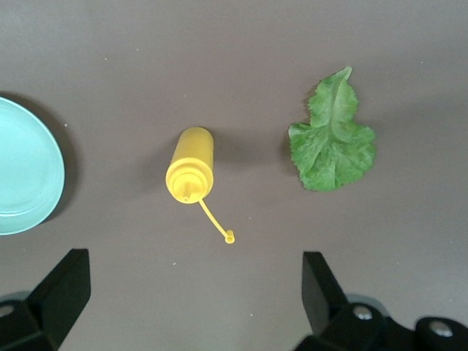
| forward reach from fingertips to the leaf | 32.6 centimeters |
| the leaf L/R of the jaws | Right |
